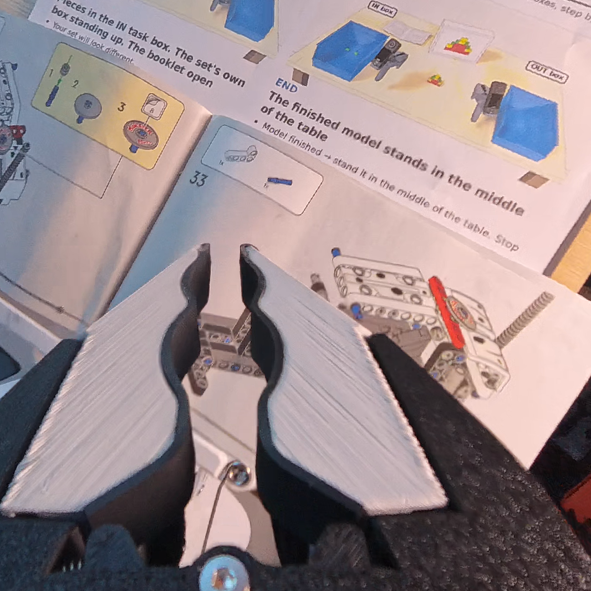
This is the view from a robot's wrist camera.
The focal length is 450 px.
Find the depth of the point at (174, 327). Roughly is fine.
~9 centimetres
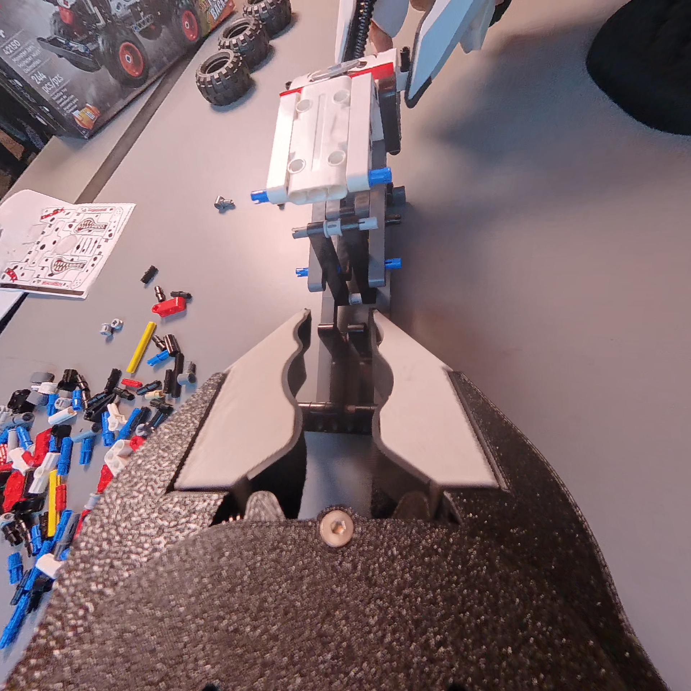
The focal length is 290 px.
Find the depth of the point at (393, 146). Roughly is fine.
~16 centimetres
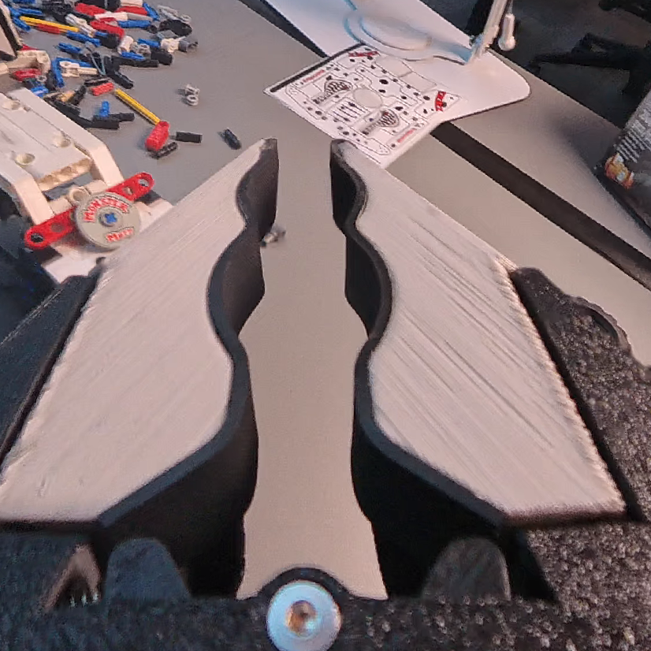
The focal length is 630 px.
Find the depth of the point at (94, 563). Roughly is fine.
~7 centimetres
